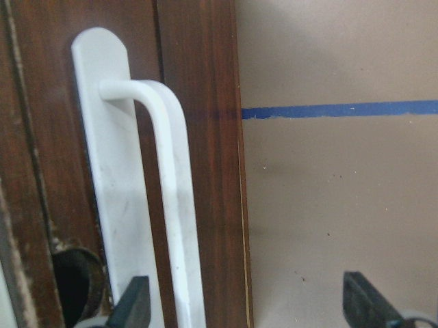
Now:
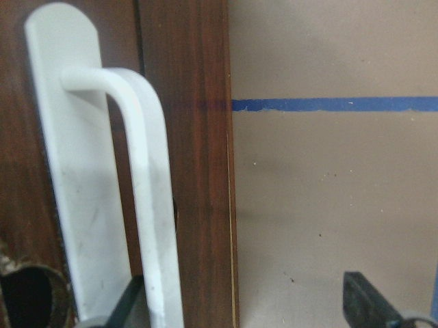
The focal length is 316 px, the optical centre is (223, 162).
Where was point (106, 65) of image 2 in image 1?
[134, 78]
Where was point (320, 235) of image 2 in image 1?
[328, 234]
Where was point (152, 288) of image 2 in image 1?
[177, 268]
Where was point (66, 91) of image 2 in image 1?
[103, 100]
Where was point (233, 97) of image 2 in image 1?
[242, 106]
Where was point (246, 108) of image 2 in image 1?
[254, 116]
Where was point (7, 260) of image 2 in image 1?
[57, 240]
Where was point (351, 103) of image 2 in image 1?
[353, 109]
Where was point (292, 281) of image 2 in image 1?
[303, 280]
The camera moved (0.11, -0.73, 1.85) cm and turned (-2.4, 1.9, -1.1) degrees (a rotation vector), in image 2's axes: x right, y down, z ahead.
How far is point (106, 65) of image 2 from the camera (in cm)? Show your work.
Same point in image 1: (134, 78)
Lens distortion: small
With the camera's turn undone = (134, 78) rotated by (2.4, -1.9, 1.1) degrees = (123, 61)
Disparity in x = 123 - 106 = 17 px
Pixels from centre = 123 - 223 = -100 px
Depth = (focal length * move right - pixels from centre * move ahead) / disparity = (316 * 0.11 - (-100) * 1.85) / 17 = (34.76 - (-185)) / 17 = 219.76 / 17 = 12.9 cm
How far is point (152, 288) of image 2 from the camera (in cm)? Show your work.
Same point in image 1: (177, 268)
Lens distortion: small
With the camera's turn undone = (177, 268) rotated by (2.4, -1.9, 1.1) degrees = (165, 253)
Disparity in y = 253 - 288 = -35 px
Pixels from centre = 253 - 162 = 91 px
Depth = (focal length * move down - pixels from centre * move ahead) / disparity = (316 * (-0.73) - 91 * 1.85) / (-35) = (-230.68 - 168.35) / (-35) = -399.03 / (-35) = 11.4 cm
